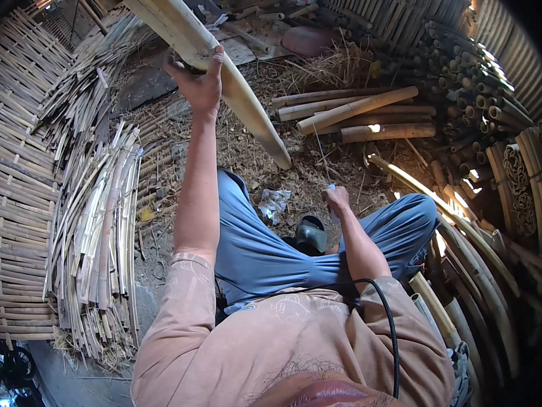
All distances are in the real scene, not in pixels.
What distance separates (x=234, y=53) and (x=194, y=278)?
1846mm

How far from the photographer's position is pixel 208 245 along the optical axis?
0.37 meters

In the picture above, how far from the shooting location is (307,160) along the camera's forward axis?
3.126ft

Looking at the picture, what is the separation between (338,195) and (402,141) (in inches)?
28.81

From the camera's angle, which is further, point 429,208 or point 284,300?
point 429,208

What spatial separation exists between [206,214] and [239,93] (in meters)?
0.28

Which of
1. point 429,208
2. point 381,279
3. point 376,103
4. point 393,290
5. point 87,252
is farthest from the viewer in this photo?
point 376,103

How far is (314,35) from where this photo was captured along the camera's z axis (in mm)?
1243

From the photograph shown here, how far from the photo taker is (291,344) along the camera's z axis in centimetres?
25.0

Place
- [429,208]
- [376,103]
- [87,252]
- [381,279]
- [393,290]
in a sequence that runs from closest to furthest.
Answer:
[393,290], [381,279], [429,208], [87,252], [376,103]

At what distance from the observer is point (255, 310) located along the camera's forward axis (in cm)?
33.4

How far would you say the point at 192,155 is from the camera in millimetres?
349

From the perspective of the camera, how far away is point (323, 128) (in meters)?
0.91

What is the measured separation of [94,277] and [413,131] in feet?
6.04

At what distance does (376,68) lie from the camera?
110.3 cm

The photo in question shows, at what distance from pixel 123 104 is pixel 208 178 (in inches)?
72.56

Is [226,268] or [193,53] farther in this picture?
[226,268]

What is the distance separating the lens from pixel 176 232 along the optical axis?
0.35 meters

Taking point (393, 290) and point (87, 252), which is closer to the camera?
point (393, 290)

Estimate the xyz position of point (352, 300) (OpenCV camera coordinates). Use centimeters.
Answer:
(19.8, 22.8, 43.4)

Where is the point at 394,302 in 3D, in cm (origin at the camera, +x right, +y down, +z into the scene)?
(21.5, 16.6, 28.2)

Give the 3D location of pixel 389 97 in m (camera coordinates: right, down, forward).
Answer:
(0.717, -0.623, 0.973)

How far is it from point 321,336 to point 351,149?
91.6 centimetres
